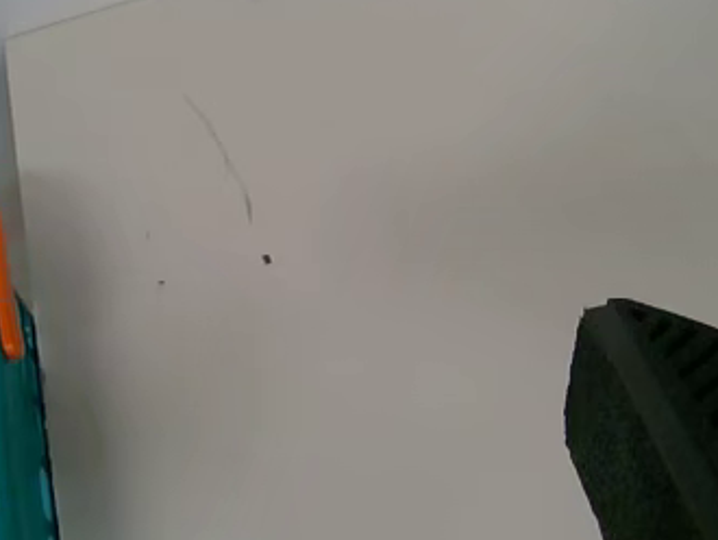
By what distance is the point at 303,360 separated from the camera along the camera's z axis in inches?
16.61

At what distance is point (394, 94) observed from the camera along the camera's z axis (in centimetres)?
49.4

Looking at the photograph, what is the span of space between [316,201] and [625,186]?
0.538 feet

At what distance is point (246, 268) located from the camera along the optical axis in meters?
0.449

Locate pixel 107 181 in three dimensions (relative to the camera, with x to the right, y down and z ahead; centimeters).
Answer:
(-14.6, -5.1, 48.4)

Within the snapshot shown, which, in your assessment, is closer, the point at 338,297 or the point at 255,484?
the point at 255,484

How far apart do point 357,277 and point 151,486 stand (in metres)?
0.145

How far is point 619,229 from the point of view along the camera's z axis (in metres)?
0.440

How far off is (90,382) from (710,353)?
374mm

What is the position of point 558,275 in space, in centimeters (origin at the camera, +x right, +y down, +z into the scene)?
(9.9, 0.3, 43.1)

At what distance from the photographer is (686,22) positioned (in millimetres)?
498

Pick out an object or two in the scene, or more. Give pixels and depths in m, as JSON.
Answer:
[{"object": "basket", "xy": [27, 460], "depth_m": 0.361}]

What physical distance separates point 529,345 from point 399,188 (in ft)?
0.367

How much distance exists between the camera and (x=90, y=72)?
52.4 cm

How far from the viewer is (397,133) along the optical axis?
0.481 metres

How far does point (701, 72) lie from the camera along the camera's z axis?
480 mm

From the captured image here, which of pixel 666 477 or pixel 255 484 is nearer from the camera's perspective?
pixel 666 477
